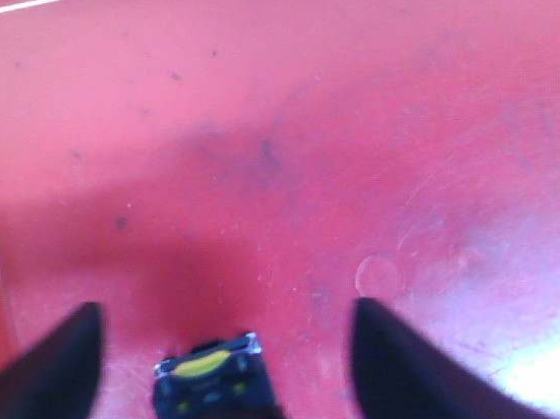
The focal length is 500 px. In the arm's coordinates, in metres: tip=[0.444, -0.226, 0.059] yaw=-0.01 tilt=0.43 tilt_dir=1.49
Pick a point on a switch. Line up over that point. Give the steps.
Switch: at (217, 388)
Going straight down, the gripper lands at: (223, 306)
Gap right in the image: about -0.003 m
Gap up in the image: about -0.023 m
Image right, in the arm's axes = (cos(yaw), sin(yaw)) = (cos(-0.01), sin(-0.01)) = (1.000, -0.010)
Image up, in the arm's axes = (-sin(yaw), cos(yaw)) = (0.010, 1.000)
Move = gap right * image right + gap up * image up = -0.003 * (1.000, -0.010) + (-0.023) * (0.010, 1.000) = (-0.003, -0.023) m
New position = tip + move = (0.444, -0.226) + (-0.003, -0.023) = (0.441, -0.249) m
Distance to move = sqrt((-0.003)^2 + (-0.023)^2) = 0.023 m
Lined up already (within 0.02 m)? 0.023 >= 0.02, so no
